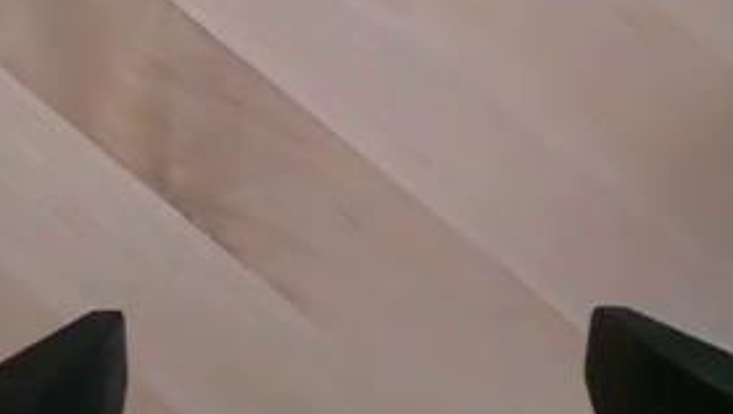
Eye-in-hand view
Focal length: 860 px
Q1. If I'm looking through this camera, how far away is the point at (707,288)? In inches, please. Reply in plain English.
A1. The point at (707,288) sits 10.6 inches from the camera.

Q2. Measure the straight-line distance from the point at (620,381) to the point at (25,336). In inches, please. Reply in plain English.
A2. The estimated distance from the point at (25,336) to the point at (620,381) is 7.6 inches.

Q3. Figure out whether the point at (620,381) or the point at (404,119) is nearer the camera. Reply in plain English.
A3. In the depth comparison of the point at (404,119) and the point at (620,381), the closer one is the point at (620,381).

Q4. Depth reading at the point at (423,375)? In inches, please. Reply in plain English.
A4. The distance between the lens and the point at (423,375) is 10.2 inches.

